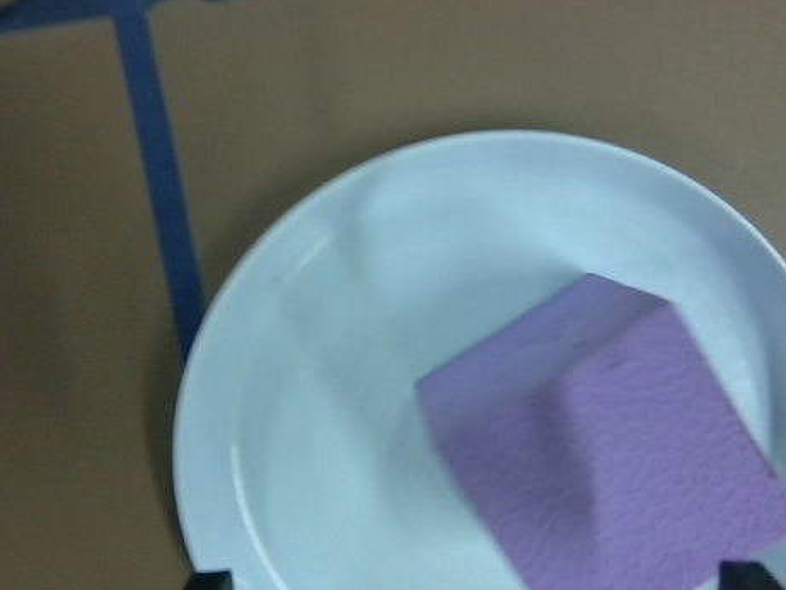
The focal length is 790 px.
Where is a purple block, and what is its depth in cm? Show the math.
Pixel: (585, 425)
Edge pixels: (488, 526), (719, 384)
Size in pixels = √((719 - 488)² + (526 - 384)²) = 271 px
Actual size ≈ 6.1 cm
Distance from the camera = focal length · actual size / size in pixels = 790 · 6.1 / 271 = 17.8 cm
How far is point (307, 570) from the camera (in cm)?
23.9
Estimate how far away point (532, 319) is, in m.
0.220
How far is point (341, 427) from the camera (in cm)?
23.4
